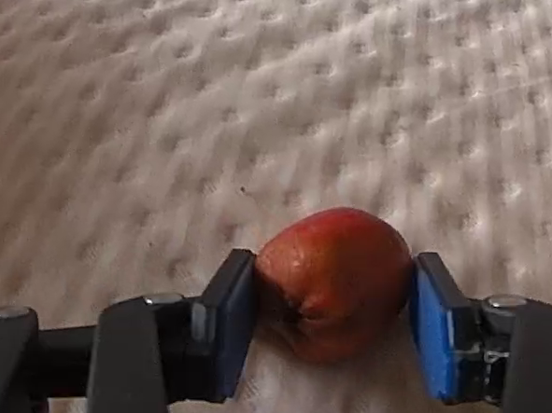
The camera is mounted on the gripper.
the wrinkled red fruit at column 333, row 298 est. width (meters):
0.034
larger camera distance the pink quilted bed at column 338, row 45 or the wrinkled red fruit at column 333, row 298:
pink quilted bed
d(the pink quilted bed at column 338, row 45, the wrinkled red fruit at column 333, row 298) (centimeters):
13.2
